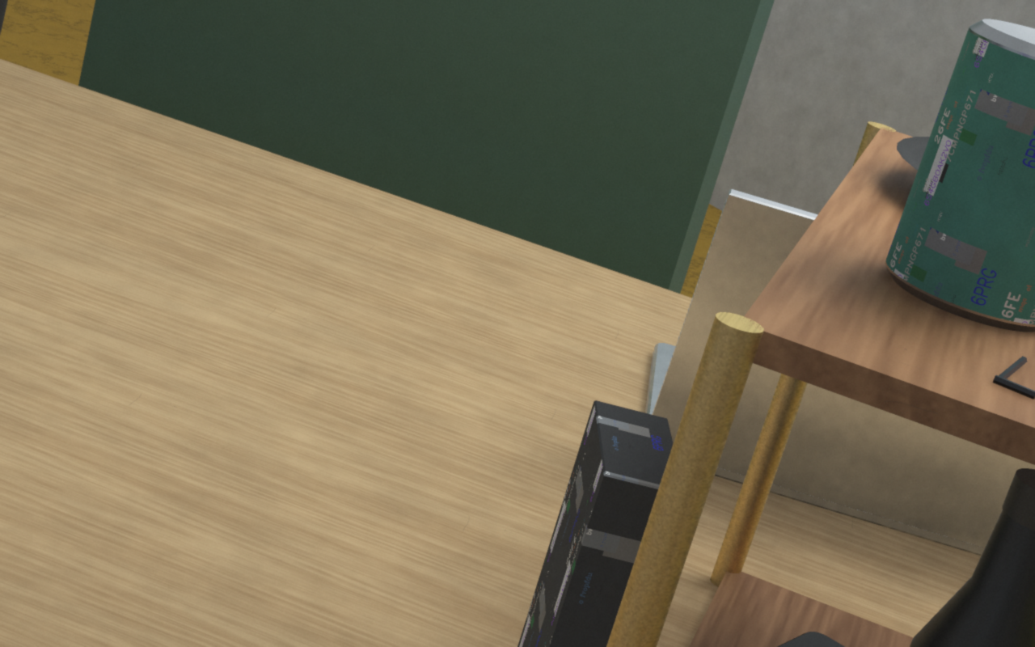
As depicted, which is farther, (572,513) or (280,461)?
(280,461)

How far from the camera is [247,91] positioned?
220.6 centimetres

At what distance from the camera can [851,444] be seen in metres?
1.334

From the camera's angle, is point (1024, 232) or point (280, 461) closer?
point (1024, 232)

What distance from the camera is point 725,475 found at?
1.366m

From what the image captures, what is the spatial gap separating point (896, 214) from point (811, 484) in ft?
1.678

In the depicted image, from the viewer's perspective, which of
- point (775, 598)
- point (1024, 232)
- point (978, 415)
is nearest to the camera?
point (978, 415)

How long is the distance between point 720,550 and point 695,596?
39 millimetres

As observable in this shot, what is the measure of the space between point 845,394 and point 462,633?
1.492ft

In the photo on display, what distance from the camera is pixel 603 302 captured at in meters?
1.697

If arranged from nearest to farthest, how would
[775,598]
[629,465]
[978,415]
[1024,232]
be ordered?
1. [978,415]
2. [1024,232]
3. [629,465]
4. [775,598]

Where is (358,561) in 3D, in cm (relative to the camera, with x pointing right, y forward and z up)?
(-9.4, 108.7, -14.1)

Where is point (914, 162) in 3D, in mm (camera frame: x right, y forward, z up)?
(199, 919, 80)

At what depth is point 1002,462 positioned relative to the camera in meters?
1.319

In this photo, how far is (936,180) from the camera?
730 millimetres

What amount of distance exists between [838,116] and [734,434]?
3.767 meters

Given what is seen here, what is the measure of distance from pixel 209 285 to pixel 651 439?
2.156 ft

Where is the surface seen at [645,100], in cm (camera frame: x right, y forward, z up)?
(14.6, 208.5, 25.3)

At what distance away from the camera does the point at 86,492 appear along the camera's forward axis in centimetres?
107.6

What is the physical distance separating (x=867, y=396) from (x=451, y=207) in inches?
61.56

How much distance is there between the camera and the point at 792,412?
3.773 feet

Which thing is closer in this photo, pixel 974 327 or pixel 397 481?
pixel 974 327

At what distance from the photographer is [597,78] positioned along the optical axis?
2.093 m
